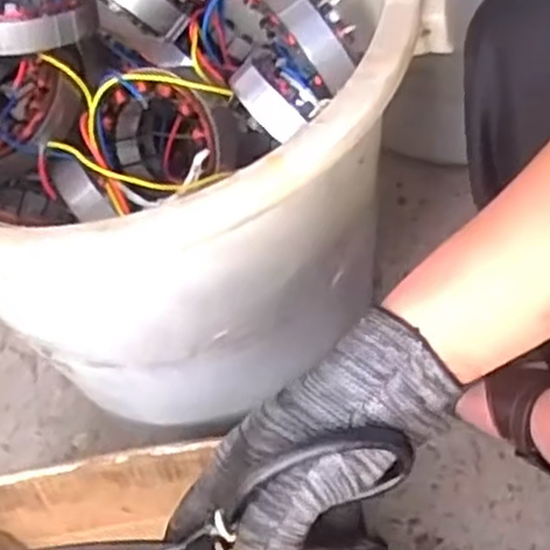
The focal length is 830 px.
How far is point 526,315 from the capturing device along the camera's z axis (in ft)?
1.272

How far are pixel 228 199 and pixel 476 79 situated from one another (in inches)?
6.72

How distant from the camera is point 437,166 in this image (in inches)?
38.87

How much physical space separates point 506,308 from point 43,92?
1.349ft

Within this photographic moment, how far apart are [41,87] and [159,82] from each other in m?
0.094

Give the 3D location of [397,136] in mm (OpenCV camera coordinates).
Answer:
(143, -160, 944)

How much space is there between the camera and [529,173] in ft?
1.303

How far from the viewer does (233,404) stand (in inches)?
28.65

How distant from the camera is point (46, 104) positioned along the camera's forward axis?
64.4 centimetres

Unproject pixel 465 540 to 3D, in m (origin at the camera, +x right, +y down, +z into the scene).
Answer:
(0.182, 0.249, 0.799)

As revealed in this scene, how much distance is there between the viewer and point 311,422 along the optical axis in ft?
1.210

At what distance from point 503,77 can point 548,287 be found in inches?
6.35

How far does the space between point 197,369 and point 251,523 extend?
0.295 meters

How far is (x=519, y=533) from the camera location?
79.6cm

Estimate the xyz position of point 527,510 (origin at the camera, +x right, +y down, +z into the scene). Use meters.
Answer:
(0.244, 0.225, 0.803)

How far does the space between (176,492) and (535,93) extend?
475mm

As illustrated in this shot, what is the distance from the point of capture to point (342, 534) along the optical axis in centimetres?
43.6

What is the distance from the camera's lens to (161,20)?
0.664m
